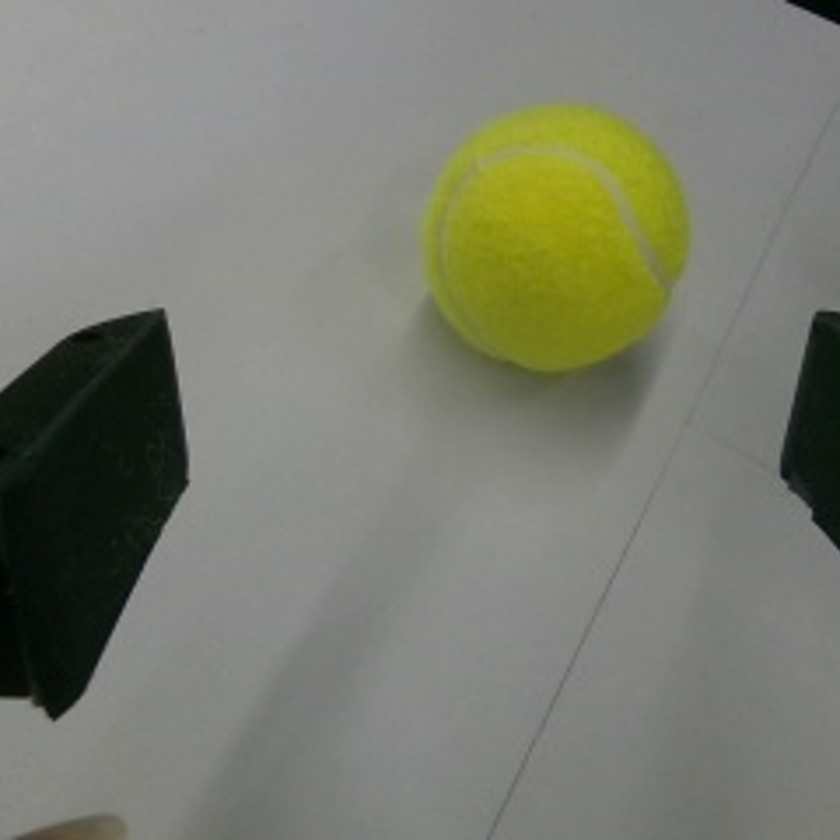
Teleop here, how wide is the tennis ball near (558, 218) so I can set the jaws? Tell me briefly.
Roughly 0.063 metres.
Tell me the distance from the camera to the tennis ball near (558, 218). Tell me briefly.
It's 0.167 metres away.
